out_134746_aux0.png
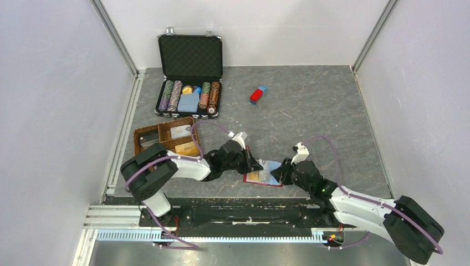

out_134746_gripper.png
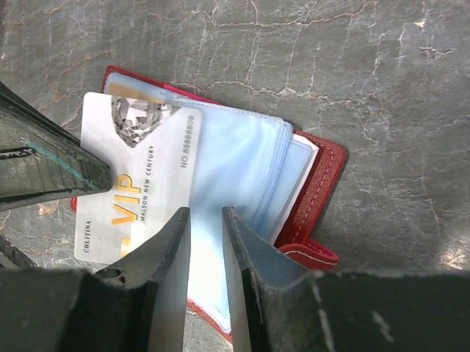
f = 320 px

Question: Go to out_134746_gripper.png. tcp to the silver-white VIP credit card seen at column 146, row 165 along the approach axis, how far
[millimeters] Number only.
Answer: 20

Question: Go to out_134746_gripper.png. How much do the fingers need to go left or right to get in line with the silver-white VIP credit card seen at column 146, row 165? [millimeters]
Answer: left: 30

